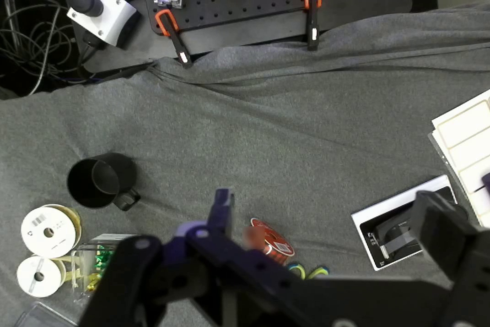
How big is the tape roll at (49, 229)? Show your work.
Real span ≈ 10.1 cm
Opposite edges: (29, 213), (68, 252)
Span in the image = √((68 − 29)² + (252 − 213)²) = 55 px
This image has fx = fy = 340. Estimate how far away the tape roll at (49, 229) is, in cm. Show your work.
Distance = focal length × real span ÷ span in the image = 340 × 10.1 ÷ 55 = 62.4 cm
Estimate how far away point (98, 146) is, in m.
0.631
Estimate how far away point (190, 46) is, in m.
0.604
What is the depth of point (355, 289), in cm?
9.2
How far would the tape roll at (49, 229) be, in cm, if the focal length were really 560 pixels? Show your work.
Distance = focal length × real span ÷ span in the image = 560 × 10.1 ÷ 55 = 102.8 cm
